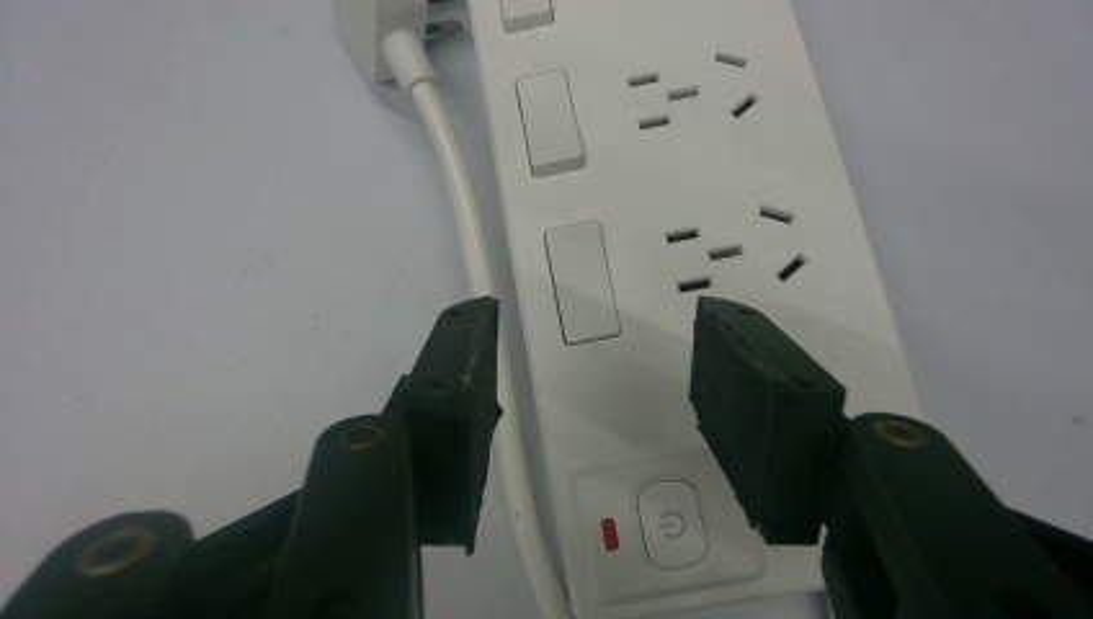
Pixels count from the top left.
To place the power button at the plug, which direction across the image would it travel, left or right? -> left
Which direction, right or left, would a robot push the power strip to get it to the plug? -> left
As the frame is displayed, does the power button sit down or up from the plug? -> down
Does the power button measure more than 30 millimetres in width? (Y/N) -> N
